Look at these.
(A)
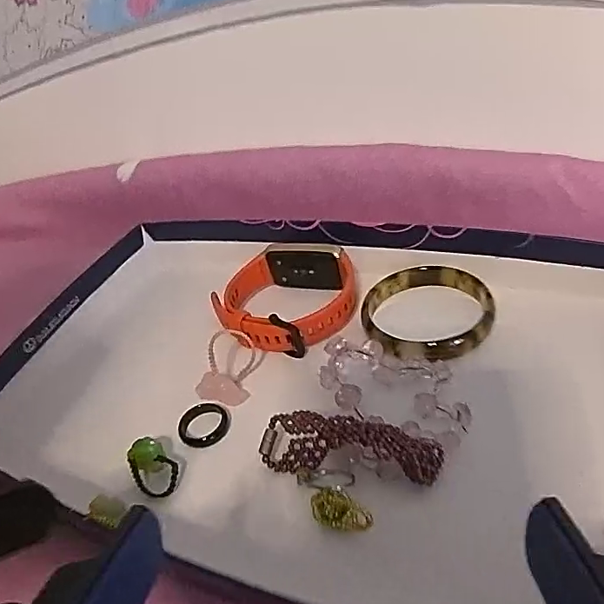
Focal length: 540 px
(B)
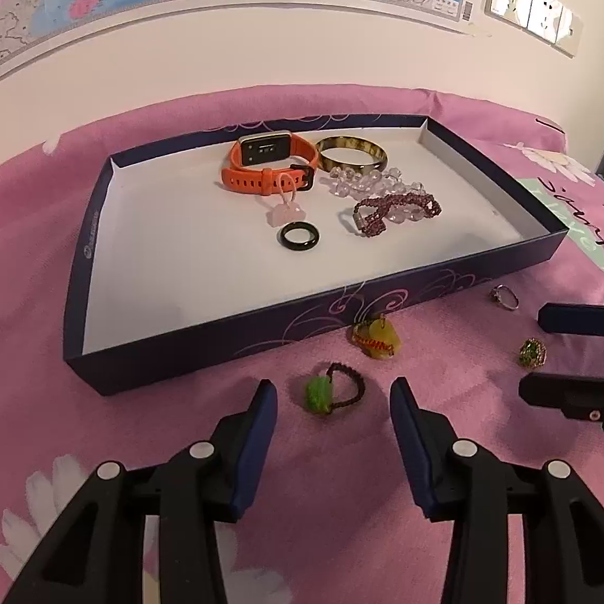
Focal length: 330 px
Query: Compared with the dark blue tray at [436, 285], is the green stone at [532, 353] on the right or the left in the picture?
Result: Right
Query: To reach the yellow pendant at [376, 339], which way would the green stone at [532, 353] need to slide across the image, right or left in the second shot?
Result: Left
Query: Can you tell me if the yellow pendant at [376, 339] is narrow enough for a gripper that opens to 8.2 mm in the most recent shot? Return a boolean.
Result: False
